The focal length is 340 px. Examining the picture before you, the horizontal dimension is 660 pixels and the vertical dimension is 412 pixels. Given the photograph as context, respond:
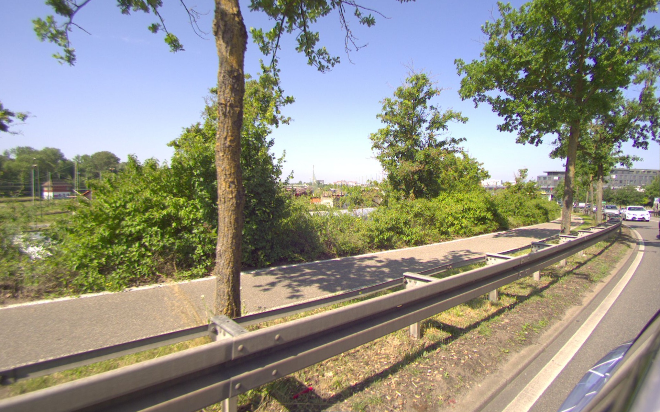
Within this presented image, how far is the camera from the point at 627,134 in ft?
57.8

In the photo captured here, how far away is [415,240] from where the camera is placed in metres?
10.1

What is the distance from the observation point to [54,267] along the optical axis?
447 centimetres

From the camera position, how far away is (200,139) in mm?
5790

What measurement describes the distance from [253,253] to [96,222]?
2514 millimetres

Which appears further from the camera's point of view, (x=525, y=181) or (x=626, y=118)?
(x=525, y=181)

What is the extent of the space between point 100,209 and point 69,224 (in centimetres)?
47

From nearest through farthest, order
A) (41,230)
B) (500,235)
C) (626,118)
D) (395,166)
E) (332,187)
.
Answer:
1. (41,230)
2. (332,187)
3. (500,235)
4. (395,166)
5. (626,118)

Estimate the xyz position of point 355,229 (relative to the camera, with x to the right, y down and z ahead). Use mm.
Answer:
(780, 677, 8898)

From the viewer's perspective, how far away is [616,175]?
27.0 m

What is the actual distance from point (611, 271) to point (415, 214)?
16.2 feet

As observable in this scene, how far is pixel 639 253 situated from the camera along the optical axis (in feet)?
32.7

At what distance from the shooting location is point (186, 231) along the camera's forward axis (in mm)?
5816

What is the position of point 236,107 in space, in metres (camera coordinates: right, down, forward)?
(-0.68, -0.69, 2.58)

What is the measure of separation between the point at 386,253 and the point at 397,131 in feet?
24.9

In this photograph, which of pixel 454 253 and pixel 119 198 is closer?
pixel 119 198

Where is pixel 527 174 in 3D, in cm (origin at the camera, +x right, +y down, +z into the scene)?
(2171, -280, 3666)

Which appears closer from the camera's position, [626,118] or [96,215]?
[96,215]

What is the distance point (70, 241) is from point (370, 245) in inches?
240

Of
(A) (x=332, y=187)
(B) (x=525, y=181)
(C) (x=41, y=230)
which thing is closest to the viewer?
(C) (x=41, y=230)

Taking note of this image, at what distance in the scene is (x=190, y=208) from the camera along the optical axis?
18.2ft

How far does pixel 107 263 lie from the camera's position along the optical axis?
495cm

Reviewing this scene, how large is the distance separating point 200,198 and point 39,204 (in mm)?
2815
